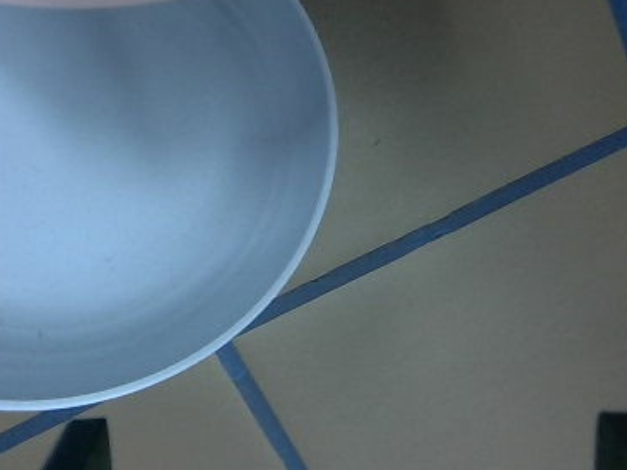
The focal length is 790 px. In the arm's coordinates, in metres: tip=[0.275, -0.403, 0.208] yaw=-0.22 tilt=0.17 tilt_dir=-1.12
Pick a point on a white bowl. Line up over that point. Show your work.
White bowl: pixel (17, 209)
Going straight down, the gripper lands at: (291, 241)
Offset right in the image ≈ -0.097 m
Offset up in the image ≈ 0.004 m
Image right, in the arm's axes = (cos(yaw), sin(yaw)) = (cos(-0.22), sin(-0.22)) = (0.976, -0.218)
Image up, in the arm's axes = (-sin(yaw), cos(yaw)) = (0.218, 0.976)
Move = offset right × image right + offset up × image up = -0.097 × (0.976, -0.218) + 0.004 × (0.218, 0.976) = (-0.094, 0.025) m
Goal = tip + move = (0.275, -0.403) + (-0.094, 0.025) = (0.181, -0.378) m
Distance to move = √((-0.094)² + 0.025²) = 0.097 m
Already lined up (within 0.02 m)? 0.097 ≥ 0.02, so no
